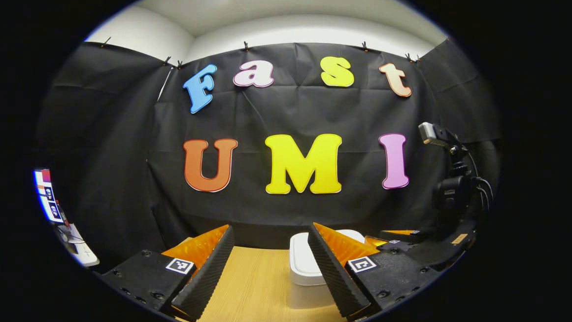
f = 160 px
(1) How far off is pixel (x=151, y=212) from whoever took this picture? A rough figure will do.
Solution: 61 cm.
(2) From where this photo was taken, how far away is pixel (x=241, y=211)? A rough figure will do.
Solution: 67 cm.
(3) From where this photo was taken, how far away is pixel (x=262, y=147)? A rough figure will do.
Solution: 70 cm.
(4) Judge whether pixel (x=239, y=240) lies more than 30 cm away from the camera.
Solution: Yes.
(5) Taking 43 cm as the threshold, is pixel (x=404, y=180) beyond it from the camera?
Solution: Yes.
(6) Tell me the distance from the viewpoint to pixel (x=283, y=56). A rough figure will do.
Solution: 73 cm.
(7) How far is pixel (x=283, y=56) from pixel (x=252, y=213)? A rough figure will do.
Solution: 97 cm.
